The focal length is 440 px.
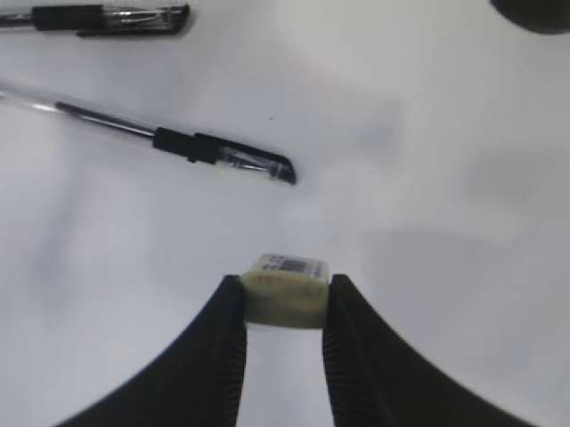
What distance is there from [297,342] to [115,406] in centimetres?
16.0

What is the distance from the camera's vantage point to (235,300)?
0.099 m

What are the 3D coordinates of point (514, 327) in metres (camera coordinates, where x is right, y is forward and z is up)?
(0.116, 0.224, -0.067)

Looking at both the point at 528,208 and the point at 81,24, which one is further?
the point at 528,208

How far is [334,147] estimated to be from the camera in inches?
8.56

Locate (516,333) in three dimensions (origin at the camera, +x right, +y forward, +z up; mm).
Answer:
(117, 224, -69)

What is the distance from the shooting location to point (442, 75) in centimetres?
22.3

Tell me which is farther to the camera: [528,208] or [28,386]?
[528,208]

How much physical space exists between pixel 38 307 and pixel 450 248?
0.200 metres

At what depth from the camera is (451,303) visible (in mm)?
221

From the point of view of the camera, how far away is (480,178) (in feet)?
0.736

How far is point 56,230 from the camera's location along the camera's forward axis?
0.673ft

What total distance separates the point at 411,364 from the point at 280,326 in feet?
0.138

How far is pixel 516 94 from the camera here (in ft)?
0.745

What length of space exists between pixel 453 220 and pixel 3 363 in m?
0.226

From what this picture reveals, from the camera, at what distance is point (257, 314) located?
0.110m
